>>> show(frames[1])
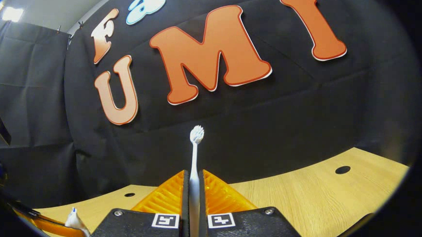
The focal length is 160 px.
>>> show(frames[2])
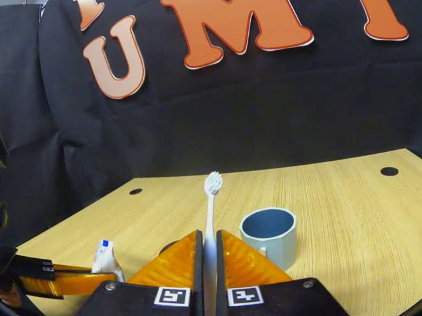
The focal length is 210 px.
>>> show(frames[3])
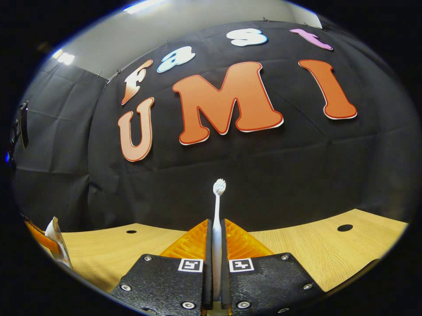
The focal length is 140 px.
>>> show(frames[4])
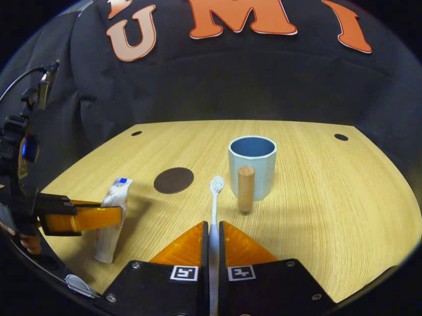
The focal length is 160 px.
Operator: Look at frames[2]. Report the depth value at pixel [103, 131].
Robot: 689 mm.
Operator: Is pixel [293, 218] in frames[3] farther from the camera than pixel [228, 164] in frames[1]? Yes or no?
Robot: No.
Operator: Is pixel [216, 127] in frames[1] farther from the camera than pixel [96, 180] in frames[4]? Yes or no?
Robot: Yes.
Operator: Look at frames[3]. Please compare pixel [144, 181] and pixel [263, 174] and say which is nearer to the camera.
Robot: Pixel [263, 174].
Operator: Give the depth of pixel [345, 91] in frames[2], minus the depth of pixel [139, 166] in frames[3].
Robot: -137 mm.
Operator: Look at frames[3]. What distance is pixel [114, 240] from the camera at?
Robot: 348 mm.
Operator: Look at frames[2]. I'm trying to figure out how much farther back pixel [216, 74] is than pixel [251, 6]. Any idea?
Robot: 147 mm.
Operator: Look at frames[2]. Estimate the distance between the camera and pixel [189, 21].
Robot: 420 mm.
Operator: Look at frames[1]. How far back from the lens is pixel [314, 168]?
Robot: 426 mm.
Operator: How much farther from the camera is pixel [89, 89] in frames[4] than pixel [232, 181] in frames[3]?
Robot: 79 mm.
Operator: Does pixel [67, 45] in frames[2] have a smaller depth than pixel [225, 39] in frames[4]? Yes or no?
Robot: No.
